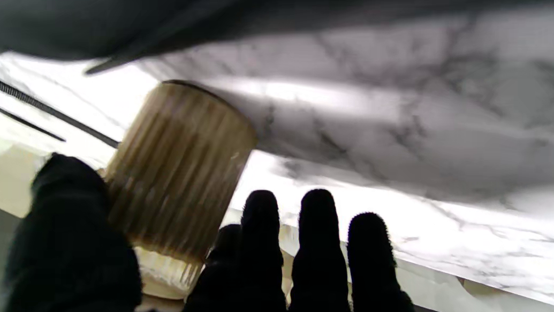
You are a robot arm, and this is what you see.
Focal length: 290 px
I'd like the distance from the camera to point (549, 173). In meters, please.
0.098 m

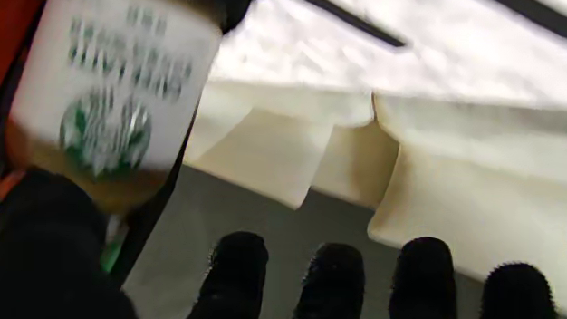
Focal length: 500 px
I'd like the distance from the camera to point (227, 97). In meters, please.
0.951 m

